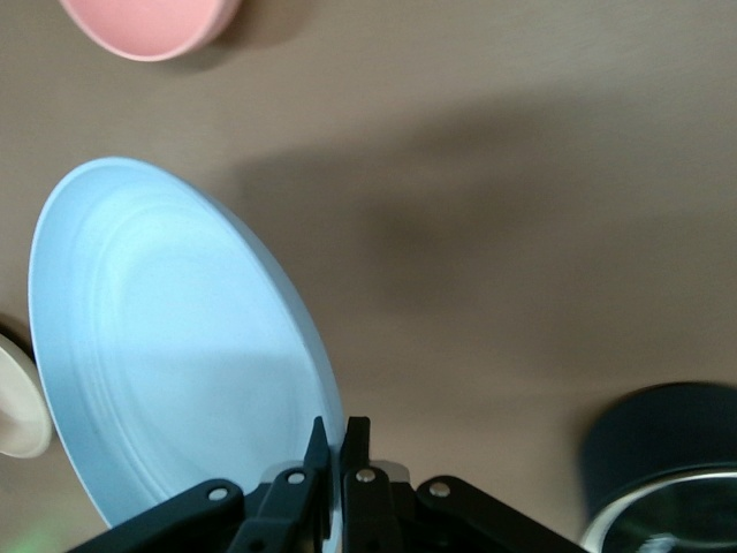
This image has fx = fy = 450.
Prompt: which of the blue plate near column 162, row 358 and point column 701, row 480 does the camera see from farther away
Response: Point column 701, row 480 lies farther out.

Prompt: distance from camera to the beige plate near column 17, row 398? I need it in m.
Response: Its depth is about 0.533 metres.

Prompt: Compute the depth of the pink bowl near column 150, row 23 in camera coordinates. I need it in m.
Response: Maybe 0.314 metres.

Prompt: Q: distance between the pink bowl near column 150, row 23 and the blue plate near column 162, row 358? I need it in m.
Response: Somewhere around 0.250 metres.

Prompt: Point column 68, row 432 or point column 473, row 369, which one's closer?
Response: Point column 68, row 432.

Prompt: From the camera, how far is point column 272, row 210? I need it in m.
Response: I'd say 0.358 metres.

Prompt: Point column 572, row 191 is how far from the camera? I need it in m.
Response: Estimated at 0.285 metres.

